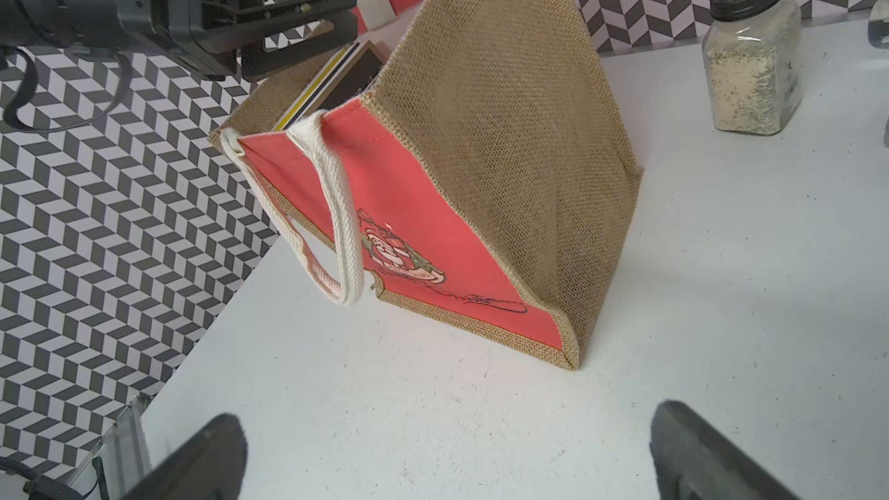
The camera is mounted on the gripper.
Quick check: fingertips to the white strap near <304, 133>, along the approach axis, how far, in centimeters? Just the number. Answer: 13.0
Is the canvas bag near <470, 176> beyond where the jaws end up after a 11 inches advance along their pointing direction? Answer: No
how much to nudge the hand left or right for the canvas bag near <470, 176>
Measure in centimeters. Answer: right 3.1
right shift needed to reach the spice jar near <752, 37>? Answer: Yes
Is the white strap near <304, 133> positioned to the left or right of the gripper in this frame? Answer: left
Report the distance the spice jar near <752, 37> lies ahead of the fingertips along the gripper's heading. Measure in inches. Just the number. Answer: 9.5
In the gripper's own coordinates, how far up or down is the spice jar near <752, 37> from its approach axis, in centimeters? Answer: up 5.3
